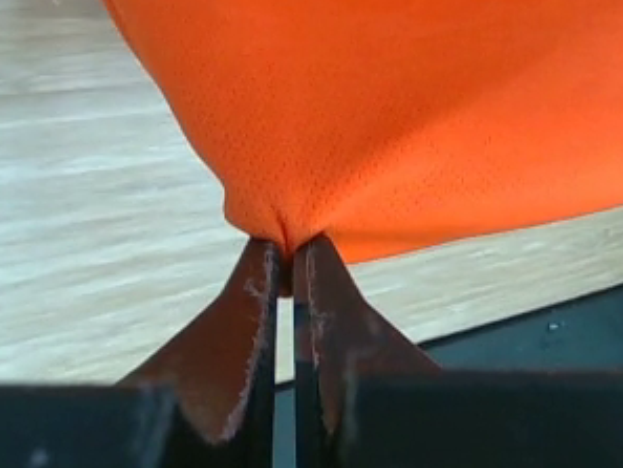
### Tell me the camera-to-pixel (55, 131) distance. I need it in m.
0.26 m.

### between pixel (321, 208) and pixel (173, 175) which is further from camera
Pixel (173, 175).

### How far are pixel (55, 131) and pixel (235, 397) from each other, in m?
0.20 m.

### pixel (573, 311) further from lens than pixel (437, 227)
Yes.

